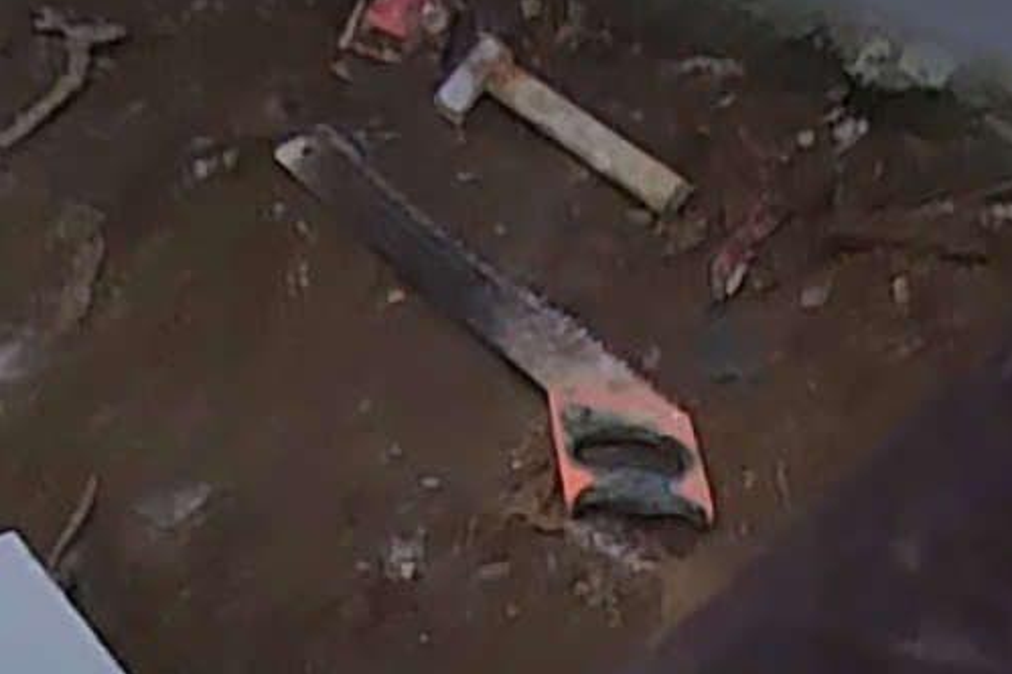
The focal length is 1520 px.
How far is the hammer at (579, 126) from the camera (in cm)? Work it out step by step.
Opposite edges: (458, 61), (669, 217)
Actual size across the line of sight ≈ 24.4 cm
Apparent size = √((669 - 458)² + (217 - 61)²) = 262 px
Distance from the camera = focal length · actual size / apparent size = 1520 · 24.4 / 262 = 141.6 cm
